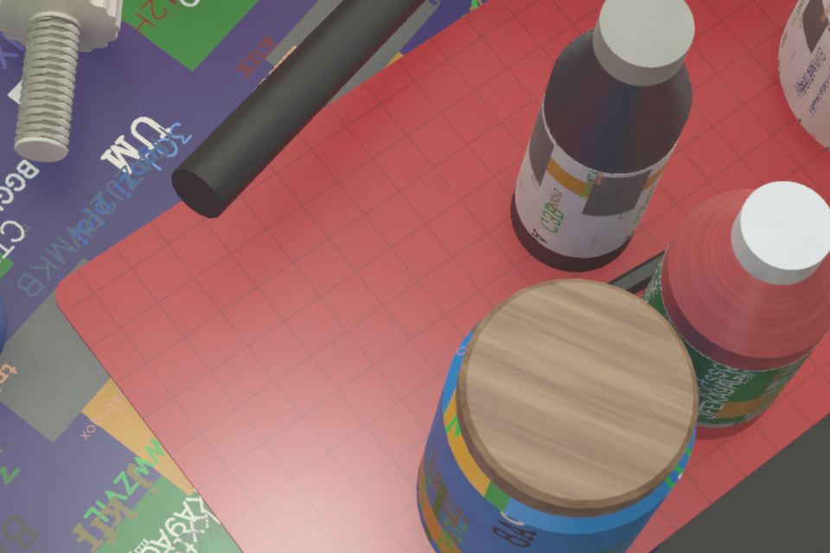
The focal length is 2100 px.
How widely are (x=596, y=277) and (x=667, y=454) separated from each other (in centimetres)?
16.3

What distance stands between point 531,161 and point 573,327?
111 mm

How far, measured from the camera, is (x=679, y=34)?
65.5cm

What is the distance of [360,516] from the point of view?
746mm

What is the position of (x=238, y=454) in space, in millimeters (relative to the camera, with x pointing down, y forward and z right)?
(64, 751, -63)

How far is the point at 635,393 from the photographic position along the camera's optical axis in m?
0.639

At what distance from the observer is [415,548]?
0.744m

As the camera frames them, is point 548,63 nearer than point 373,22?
No

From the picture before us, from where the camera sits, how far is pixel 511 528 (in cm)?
65.3

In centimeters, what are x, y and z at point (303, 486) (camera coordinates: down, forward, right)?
(7.5, 74.8, -4.0)

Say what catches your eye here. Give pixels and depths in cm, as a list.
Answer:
- bolt (54, 65): 76.8 cm
- bottle (746, 297): 67.0 cm

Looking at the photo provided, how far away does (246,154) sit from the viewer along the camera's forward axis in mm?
716

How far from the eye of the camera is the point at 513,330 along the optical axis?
0.643 metres

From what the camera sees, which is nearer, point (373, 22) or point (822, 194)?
point (373, 22)

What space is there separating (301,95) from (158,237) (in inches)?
3.41

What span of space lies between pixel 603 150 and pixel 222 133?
0.131 meters

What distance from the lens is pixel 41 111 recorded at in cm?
76.0
